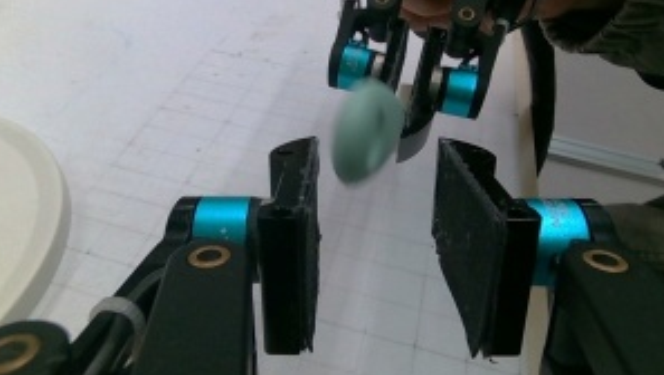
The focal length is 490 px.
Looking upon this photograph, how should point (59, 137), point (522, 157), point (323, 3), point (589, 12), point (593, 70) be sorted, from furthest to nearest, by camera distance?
point (593, 70) → point (323, 3) → point (522, 157) → point (59, 137) → point (589, 12)

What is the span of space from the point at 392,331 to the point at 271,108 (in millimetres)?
175

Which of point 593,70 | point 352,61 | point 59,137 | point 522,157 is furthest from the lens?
point 593,70

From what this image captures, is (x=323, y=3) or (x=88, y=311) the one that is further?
(x=323, y=3)

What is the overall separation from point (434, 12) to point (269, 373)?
0.176m

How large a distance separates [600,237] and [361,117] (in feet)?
0.284

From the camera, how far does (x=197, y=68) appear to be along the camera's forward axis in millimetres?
361

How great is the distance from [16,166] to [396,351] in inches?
8.84

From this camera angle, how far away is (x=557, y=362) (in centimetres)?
7.4

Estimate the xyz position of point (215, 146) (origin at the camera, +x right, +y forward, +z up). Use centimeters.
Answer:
(-7.3, 30.3, 2.6)

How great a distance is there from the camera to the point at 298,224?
7.6cm

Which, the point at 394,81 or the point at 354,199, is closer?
the point at 394,81

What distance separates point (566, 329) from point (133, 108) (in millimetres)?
311

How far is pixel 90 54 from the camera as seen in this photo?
362 mm

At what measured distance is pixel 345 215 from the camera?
0.273 metres

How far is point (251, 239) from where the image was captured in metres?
0.081

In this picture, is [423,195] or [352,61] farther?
[423,195]

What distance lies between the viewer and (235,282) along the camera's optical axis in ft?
0.209

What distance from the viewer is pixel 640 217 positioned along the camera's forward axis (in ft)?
1.220

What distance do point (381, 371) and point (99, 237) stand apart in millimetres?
155

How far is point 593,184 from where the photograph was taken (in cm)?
123.4

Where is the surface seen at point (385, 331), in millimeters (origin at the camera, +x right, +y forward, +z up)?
(25, 228, -66)

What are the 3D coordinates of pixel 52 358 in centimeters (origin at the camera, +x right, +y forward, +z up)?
(-3.0, 5.3, -1.8)
